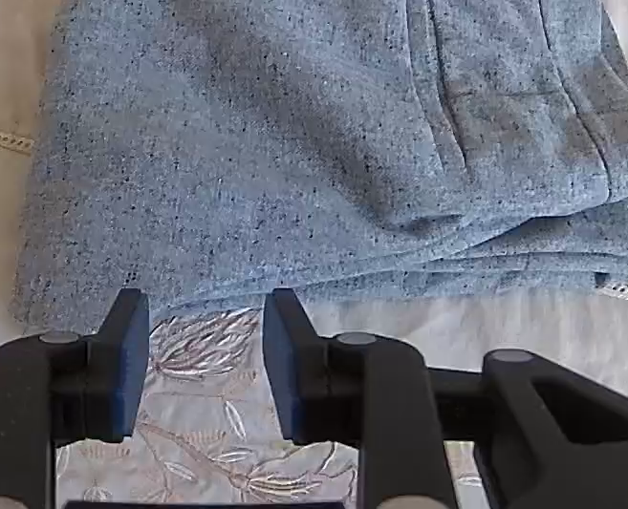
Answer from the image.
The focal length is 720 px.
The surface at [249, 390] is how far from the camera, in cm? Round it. 29 centimeters
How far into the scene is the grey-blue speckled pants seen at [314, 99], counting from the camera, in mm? 331 millimeters
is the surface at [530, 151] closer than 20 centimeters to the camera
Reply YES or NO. NO
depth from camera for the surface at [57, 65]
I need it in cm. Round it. 31 centimeters
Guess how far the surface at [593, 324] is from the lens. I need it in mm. 318 millimeters
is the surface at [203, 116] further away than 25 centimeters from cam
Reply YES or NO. YES
